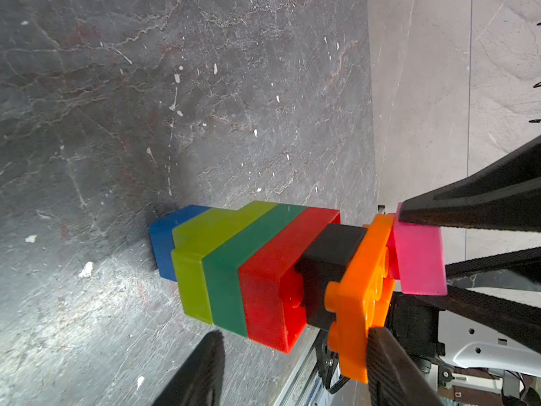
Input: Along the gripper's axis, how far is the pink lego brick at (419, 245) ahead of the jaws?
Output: Looks like 4 cm.
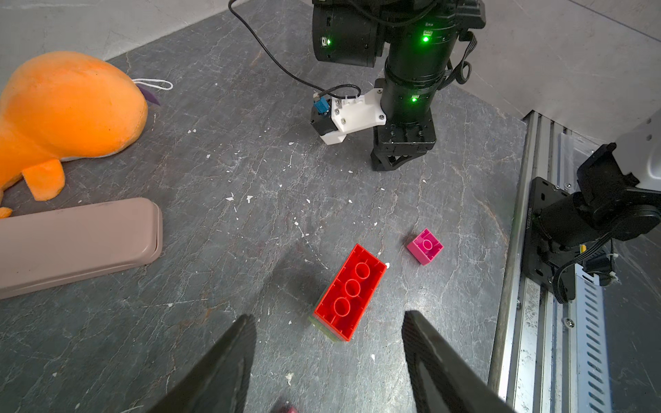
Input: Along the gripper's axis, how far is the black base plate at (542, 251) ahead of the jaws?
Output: Looks like 21 cm.
